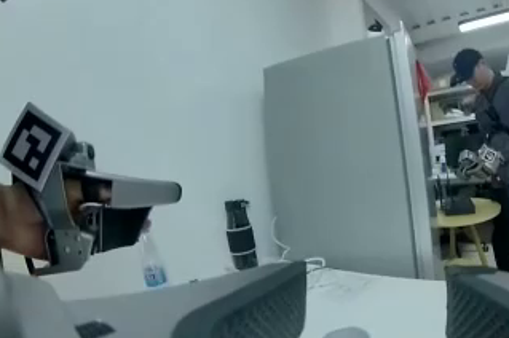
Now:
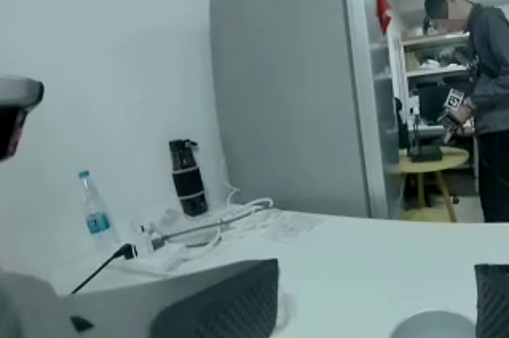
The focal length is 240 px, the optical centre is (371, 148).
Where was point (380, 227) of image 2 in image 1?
[427, 285]
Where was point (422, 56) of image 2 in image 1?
[445, 105]
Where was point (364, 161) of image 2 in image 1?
[413, 227]
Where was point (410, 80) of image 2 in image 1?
[435, 129]
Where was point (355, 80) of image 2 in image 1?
[405, 156]
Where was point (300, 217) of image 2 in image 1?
[354, 278]
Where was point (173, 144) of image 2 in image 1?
[228, 204]
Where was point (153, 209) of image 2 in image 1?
[207, 265]
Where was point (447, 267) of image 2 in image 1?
hidden
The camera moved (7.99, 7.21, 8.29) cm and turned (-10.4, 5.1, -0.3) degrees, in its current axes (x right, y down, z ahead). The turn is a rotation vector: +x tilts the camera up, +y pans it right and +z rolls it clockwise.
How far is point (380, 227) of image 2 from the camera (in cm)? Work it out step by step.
In image 1: (427, 285)
Lens distortion: too large to triangulate
Estimated depth: about 54.7 cm
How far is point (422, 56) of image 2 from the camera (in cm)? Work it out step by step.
In image 1: (445, 105)
Lens distortion: small
Corrected for the turn = (445, 105) rotated by (10.4, -5.1, 0.3) degrees = (426, 60)
Shift in x = 426 - 422 = 4 px, too small to triangulate
Estimated depth: about 331.6 cm
